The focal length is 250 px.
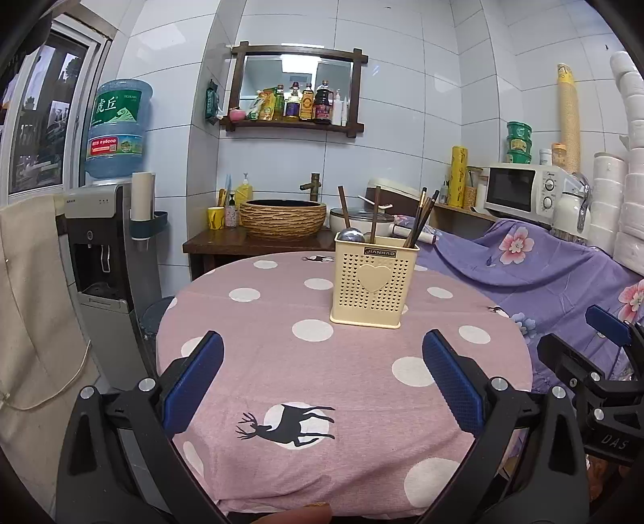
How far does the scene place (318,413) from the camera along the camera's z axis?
0.247 meters

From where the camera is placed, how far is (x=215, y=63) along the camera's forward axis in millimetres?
823

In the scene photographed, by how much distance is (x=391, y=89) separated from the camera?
117.2 centimetres

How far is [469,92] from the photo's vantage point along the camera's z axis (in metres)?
1.110

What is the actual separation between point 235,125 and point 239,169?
0.829ft

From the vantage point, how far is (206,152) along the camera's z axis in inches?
40.11

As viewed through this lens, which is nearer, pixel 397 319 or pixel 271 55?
pixel 397 319

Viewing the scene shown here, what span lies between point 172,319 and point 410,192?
3.892ft

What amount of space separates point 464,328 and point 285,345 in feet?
1.155

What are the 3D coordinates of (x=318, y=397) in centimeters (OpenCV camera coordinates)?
(-0.4, 16.8, 27.1)

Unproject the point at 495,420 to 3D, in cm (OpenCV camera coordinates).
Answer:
(5.1, 4.7, 4.7)

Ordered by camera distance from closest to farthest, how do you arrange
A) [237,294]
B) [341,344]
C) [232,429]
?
[232,429], [341,344], [237,294]

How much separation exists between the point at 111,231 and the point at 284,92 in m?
1.070

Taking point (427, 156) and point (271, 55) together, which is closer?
point (271, 55)

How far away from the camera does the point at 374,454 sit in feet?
0.626

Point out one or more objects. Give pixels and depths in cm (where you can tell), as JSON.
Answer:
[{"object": "metal ladle", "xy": [350, 234], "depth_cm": 40.2}, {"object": "cream perforated utensil holder", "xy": [372, 280], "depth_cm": 41.0}, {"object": "woven basin", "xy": [282, 218], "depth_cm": 91.8}, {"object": "water dispenser", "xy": [109, 242]}, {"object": "round pink polka-dot table", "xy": [282, 363], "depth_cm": 33.0}, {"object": "wooden-handled spoon", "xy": [375, 216]}]

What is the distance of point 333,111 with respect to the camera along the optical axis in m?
1.117

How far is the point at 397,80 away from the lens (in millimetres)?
1154
